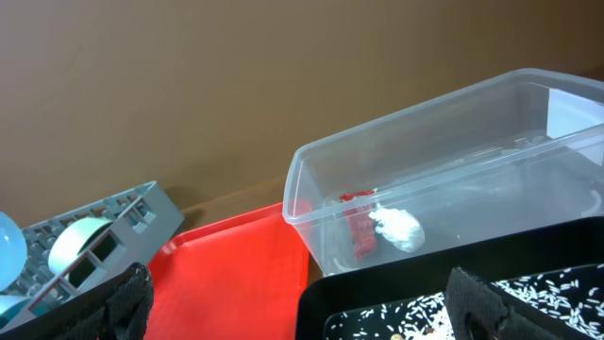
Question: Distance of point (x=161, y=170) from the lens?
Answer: about 0.675 meters

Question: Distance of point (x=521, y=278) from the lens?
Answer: about 0.259 meters

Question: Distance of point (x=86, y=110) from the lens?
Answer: about 0.627 meters

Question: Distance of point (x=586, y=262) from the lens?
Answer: about 0.247 meters

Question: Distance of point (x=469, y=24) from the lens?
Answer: about 0.503 meters

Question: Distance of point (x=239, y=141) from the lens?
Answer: about 0.628 meters

